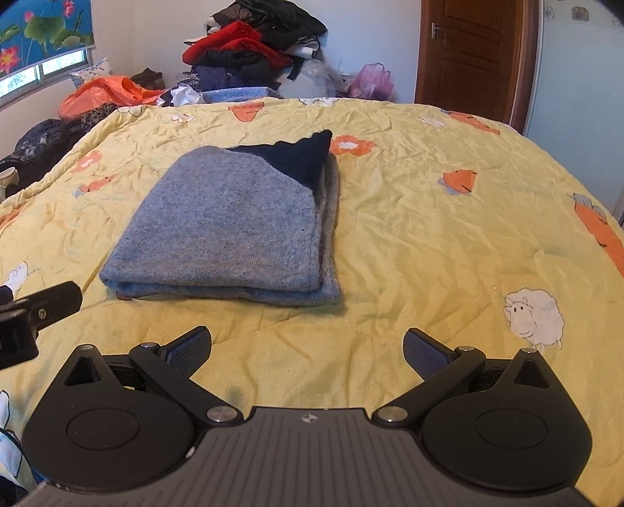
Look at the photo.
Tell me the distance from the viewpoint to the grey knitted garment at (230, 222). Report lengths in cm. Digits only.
25.4
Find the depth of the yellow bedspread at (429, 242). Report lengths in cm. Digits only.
26.7
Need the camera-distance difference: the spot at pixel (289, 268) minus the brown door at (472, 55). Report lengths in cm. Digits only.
-138.8
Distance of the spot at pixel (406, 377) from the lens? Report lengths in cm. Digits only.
17.0
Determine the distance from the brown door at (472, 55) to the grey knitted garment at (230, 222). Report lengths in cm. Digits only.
249.9
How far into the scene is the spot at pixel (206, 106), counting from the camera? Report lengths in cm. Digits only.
67.8
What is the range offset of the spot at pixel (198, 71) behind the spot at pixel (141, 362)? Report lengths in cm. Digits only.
133.2
